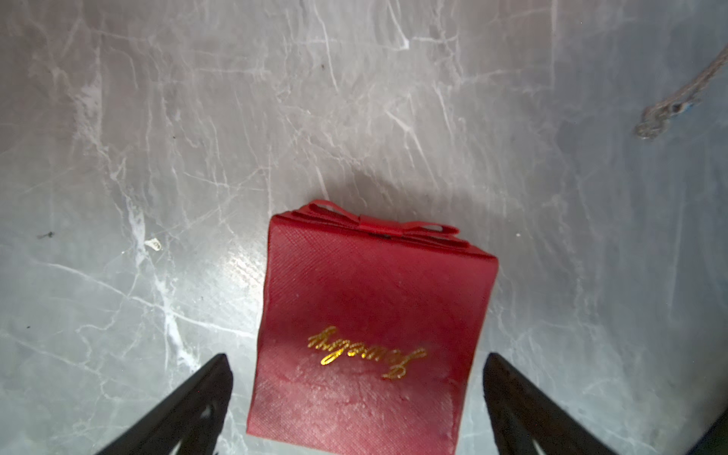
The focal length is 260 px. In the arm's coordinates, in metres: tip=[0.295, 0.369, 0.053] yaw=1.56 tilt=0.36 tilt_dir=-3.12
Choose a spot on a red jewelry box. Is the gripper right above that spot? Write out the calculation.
Red jewelry box: pixel (369, 314)
Spot straight below the gripper: (357, 363)
Error right in the image ≈ 0.005 m
Error up in the image ≈ 0.018 m
Image right, in the arm's axes = (cos(yaw), sin(yaw)) = (cos(1.56), sin(1.56)) = (0.011, 1.000)
Image up, in the arm's axes = (-sin(yaw), cos(yaw)) = (-1.000, 0.011)
Move = error right · image right + error up · image up = 0.005 · (0.011, 1.000) + 0.018 · (-1.000, 0.011) = (-0.018, 0.005) m
Target = tip + move = (0.295, 0.369) + (-0.018, 0.005) = (0.277, 0.374) m
Distance to move = √((-0.018)² + 0.005²) = 0.019 m
Lined up (within 0.02 m)? 0.019 < 0.02, so yes
